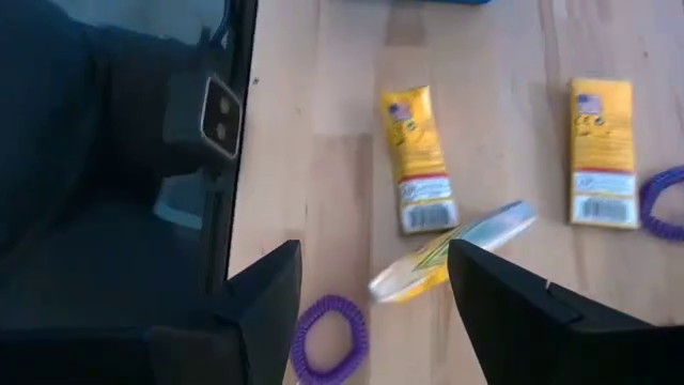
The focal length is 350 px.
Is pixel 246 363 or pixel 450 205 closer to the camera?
pixel 246 363

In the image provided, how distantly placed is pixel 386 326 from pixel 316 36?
0.706 ft

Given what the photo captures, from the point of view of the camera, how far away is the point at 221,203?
0.241 metres

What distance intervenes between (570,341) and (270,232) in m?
0.198

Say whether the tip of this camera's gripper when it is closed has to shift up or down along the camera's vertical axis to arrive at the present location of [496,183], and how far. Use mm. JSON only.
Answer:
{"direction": "up", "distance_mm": 24}

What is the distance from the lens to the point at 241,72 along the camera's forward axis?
26.4 cm

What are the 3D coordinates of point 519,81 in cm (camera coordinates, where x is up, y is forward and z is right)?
(7.8, 24.3, 12.1)

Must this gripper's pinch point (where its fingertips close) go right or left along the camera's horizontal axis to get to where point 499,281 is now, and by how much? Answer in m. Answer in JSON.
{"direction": "right", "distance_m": 0.023}

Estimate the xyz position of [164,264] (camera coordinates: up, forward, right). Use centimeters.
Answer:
(-5.0, 23.6, -12.7)

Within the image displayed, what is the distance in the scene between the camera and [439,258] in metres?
0.186

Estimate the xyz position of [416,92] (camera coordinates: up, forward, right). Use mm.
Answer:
(65, 224, 44)

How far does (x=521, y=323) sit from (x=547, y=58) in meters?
0.239

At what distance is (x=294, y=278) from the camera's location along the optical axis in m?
0.091

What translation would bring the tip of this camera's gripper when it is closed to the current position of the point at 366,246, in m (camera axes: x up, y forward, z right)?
(-0.017, 0.117, 0.001)

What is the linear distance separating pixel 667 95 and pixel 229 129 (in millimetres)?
293

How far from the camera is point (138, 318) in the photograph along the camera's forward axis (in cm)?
23.0

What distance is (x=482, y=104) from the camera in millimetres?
241

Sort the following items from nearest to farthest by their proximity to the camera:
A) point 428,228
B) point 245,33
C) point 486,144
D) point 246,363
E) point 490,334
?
point 246,363, point 490,334, point 428,228, point 486,144, point 245,33

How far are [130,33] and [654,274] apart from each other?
415 millimetres

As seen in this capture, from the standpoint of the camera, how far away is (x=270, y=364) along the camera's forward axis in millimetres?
75

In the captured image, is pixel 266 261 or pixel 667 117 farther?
pixel 667 117

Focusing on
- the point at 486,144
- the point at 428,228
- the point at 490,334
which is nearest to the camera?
the point at 490,334

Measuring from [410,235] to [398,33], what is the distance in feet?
0.500

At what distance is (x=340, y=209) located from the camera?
0.233 meters

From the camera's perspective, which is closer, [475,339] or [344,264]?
[475,339]

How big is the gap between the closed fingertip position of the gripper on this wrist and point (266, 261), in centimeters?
3.8

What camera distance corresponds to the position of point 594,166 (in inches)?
8.26
